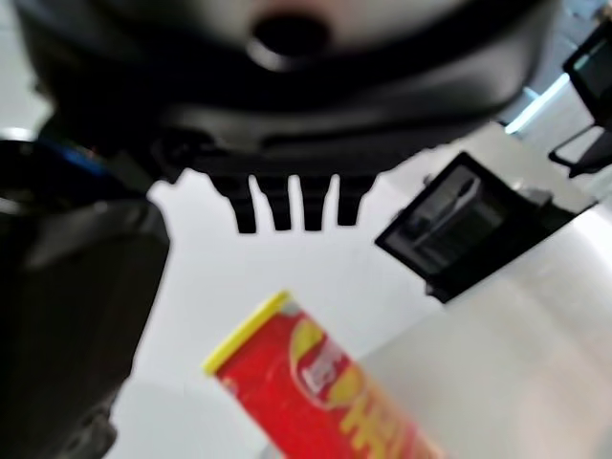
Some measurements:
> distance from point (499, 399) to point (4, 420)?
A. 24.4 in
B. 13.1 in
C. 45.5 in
B
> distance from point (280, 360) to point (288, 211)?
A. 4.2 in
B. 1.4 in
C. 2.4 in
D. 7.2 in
A
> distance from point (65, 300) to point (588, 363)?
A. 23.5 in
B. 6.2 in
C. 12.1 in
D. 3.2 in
C
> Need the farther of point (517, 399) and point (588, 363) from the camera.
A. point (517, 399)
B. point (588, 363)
A
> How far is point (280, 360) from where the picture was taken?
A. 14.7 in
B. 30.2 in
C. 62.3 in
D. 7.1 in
D
